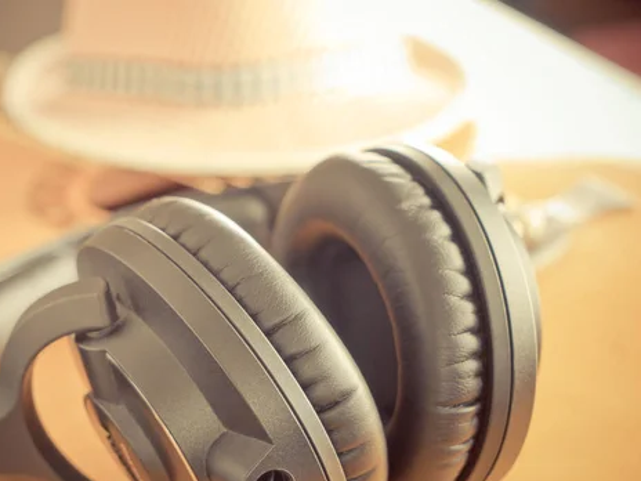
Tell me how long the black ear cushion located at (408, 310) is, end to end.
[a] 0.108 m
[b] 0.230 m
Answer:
[a] 0.108 m
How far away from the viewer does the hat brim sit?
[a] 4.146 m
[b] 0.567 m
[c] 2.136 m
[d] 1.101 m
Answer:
[b] 0.567 m
